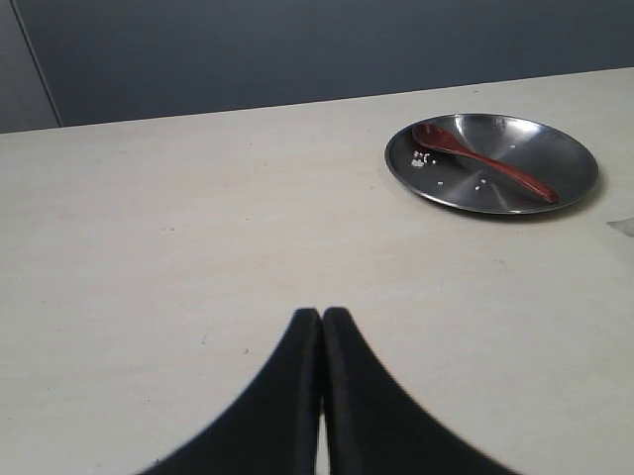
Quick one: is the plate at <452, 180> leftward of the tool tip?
No
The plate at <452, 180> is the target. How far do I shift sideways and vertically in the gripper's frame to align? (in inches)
Right by 5.2 in; down by 2.5 in
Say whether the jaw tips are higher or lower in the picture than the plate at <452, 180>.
Lower
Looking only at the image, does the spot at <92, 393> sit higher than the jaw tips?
No
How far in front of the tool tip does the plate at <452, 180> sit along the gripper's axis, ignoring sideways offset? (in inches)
13.9 in
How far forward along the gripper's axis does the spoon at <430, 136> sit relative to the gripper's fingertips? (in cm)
42.4 cm
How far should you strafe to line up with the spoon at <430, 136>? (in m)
Right by 0.123 m
